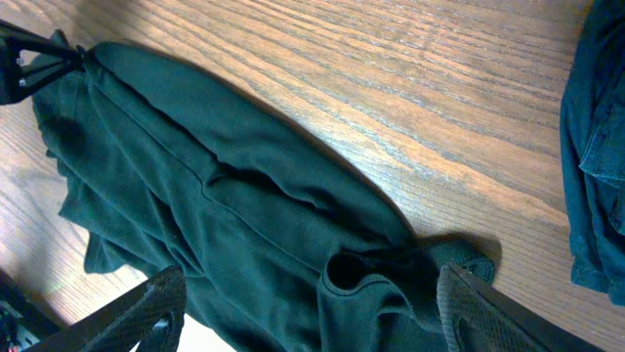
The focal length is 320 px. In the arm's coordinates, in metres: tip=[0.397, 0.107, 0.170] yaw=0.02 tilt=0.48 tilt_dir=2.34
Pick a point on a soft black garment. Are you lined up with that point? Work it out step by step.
Soft black garment: at (207, 194)
Spot straight below the gripper: (381, 199)
Error right in the image ~ -0.155 m
Error up in the image ~ -0.002 m
Image right, in the arm's axes = (cos(yaw), sin(yaw)) = (cos(0.02), sin(0.02)) = (1.000, 0.020)
Image up, in the arm's axes = (-sin(yaw), cos(yaw)) = (-0.020, 1.000)
Move = error right * image right + error up * image up = -0.155 * (1.000, 0.020) + (-0.002) * (-0.020, 1.000) = (-0.155, -0.005) m
New position = tip + move = (0.397, 0.107) + (-0.155, -0.005) = (0.242, 0.102) m
Length of the move = sqrt((-0.155)**2 + (-0.005)**2) = 0.155 m
Lined up (within 0.02 m)? 0.155 >= 0.02, so no
